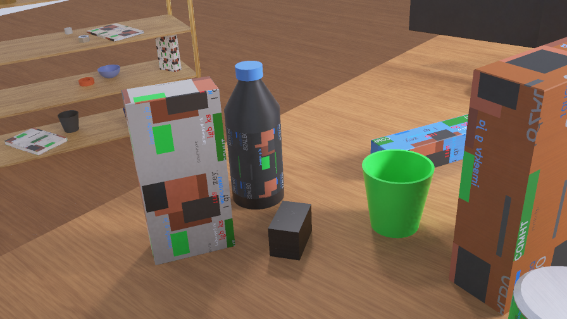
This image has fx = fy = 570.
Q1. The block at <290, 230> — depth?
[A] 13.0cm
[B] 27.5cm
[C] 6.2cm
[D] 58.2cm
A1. [D]

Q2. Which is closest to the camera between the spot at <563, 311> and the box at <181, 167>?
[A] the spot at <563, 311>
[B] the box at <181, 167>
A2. [A]

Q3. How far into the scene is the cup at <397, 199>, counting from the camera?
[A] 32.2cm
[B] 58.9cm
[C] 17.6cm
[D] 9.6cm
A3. [B]

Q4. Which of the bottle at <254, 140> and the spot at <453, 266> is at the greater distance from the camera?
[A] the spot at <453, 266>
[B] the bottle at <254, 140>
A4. [B]

